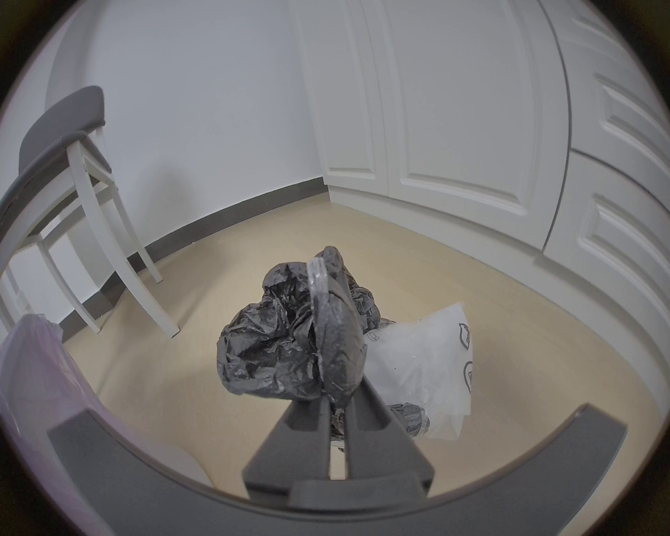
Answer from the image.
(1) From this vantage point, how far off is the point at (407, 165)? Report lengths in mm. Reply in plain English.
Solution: It's roughly 386 mm from the lens.
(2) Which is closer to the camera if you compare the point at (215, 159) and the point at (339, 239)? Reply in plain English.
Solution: The point at (339, 239).
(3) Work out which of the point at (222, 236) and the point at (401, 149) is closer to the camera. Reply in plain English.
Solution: The point at (401, 149) is nearer the lens.
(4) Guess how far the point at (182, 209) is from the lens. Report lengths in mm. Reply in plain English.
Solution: Its depth is about 659 mm.
